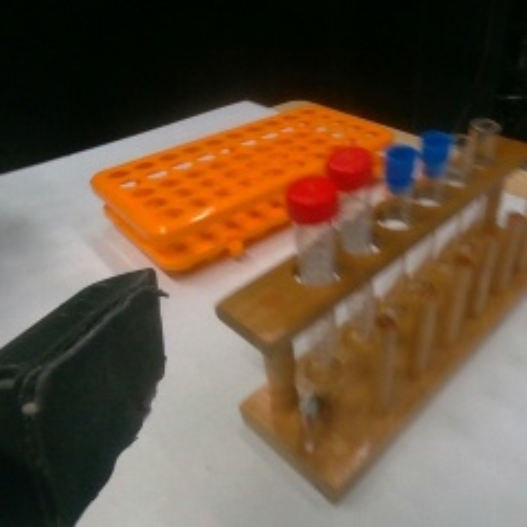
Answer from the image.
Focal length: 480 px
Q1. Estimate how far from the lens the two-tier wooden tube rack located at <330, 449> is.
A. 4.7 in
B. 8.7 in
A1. B

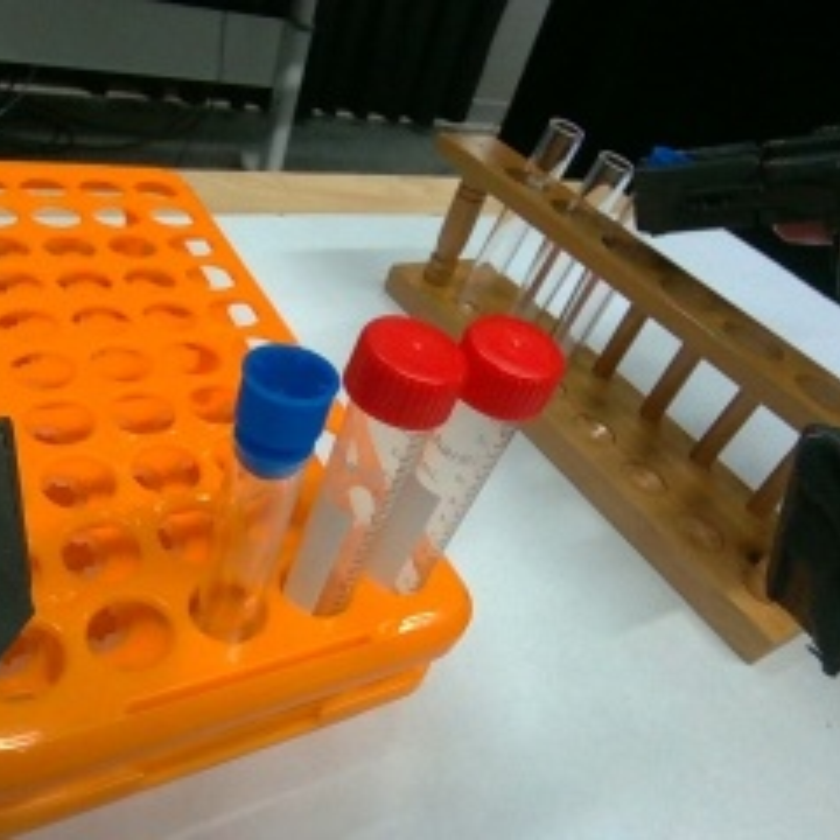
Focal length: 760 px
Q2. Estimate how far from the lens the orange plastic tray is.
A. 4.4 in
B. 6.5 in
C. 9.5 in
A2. C

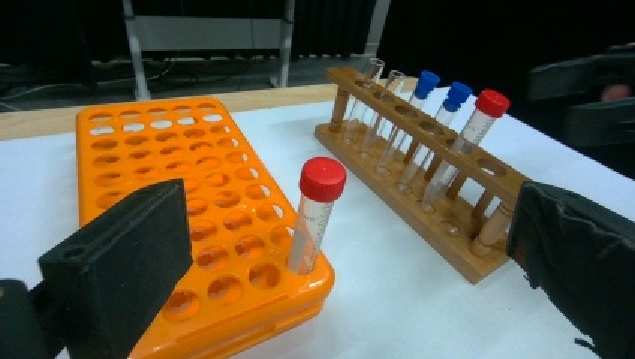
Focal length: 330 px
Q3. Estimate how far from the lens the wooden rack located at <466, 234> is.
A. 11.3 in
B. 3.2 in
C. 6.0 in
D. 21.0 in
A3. A

